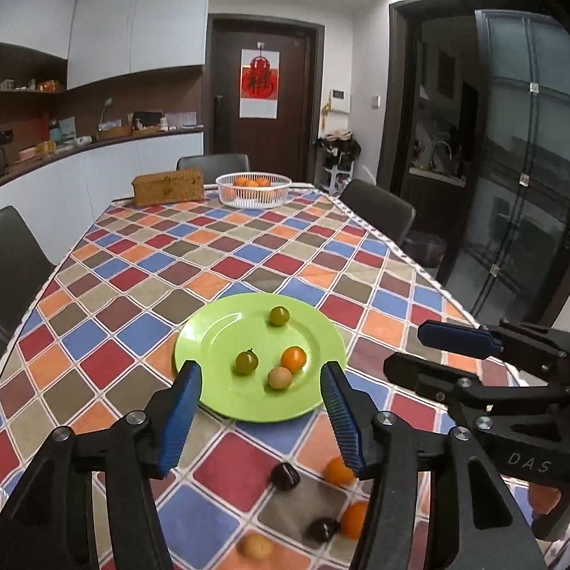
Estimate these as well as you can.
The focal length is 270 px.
In the real world, how wide is the green plate?
(A) 0.217 m
(B) 0.134 m
A
Camera-wise, the green plate or the woven box at 175,187, which is closer?
(A) the woven box
(B) the green plate
B
distance from camera to the white basket?
(A) 0.832 m
(B) 1.776 m
A
